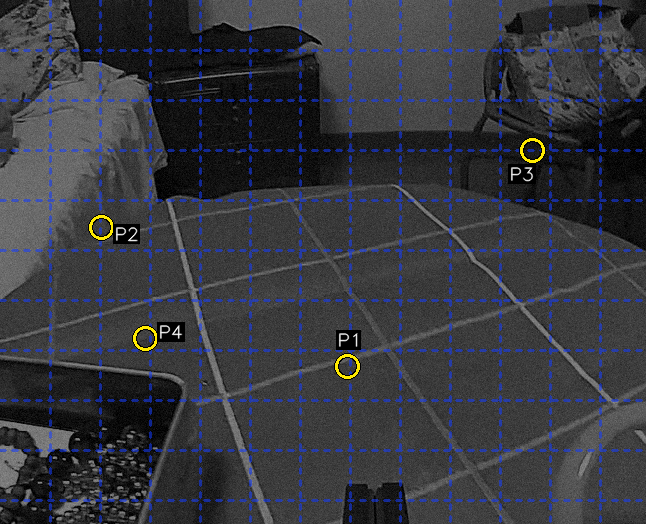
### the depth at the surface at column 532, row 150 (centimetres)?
205.2 centimetres.

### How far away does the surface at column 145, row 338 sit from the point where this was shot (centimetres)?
29.6 centimetres.

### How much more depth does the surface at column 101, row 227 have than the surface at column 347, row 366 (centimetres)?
75.1 centimetres.

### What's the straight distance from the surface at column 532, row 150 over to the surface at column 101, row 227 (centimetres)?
168.1 centimetres.

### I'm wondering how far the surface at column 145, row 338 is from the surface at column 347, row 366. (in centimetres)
11.7 centimetres.

